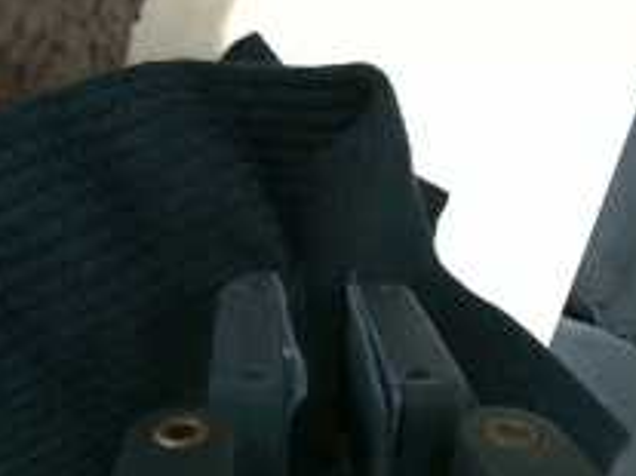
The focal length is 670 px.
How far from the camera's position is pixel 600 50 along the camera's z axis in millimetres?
266

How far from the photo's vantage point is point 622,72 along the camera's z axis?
0.267 m

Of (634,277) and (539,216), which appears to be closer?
(539,216)

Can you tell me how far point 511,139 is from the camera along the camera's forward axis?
25.4cm

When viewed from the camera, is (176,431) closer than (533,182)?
Yes

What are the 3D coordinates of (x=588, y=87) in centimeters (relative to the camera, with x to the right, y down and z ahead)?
(9.9, -5.5, 26.3)

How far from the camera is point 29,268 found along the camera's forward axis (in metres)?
0.090

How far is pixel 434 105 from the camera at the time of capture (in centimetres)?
24.8

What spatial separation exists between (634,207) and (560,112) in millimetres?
164

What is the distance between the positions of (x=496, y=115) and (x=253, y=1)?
0.096 meters

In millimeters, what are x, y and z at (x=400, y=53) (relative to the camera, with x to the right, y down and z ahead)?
(28, -65, 247)

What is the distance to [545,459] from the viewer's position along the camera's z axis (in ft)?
0.224

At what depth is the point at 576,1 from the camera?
26.5 centimetres

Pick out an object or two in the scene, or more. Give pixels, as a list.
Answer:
- black ribbed knit sock [87, 253]

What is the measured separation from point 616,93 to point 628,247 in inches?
6.50

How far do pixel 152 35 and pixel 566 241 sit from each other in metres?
0.165

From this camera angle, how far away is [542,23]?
26.1cm

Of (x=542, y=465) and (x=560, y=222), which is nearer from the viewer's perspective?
(x=542, y=465)
